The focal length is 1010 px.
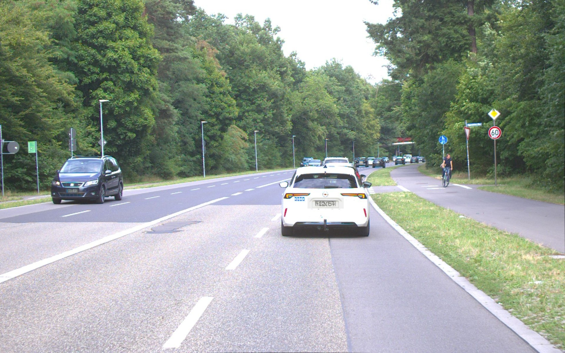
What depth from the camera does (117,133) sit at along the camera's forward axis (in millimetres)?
70263

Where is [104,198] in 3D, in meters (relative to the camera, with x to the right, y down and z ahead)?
(-6.44, 0.94, 36.88)

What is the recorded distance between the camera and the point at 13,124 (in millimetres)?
54736

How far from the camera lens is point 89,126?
65125 mm

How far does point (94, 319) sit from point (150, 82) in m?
60.2

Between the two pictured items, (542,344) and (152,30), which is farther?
(152,30)

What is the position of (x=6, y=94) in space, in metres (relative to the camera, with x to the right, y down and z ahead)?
(-14.96, -4.24, 54.99)

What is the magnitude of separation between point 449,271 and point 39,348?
287 inches

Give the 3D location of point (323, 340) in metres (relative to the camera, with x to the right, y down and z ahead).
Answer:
(0.36, 1.41, 8.51)

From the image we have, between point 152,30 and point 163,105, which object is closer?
point 152,30

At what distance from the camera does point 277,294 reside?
37.4ft

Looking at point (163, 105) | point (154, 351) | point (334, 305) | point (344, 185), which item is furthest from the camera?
point (163, 105)

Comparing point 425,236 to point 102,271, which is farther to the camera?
point 425,236

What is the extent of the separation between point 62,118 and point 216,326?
5281cm

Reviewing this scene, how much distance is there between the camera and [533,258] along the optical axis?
593 inches

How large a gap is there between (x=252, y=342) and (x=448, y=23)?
6281 cm

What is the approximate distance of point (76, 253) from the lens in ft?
54.3

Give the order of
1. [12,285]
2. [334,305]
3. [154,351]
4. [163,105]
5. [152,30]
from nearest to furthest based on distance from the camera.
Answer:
[154,351], [334,305], [12,285], [152,30], [163,105]

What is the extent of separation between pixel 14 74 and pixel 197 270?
4524cm

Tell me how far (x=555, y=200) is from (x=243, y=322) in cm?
2572

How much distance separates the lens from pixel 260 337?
28.4 feet

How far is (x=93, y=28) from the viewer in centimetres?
6743

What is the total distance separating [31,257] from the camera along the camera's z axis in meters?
15.8
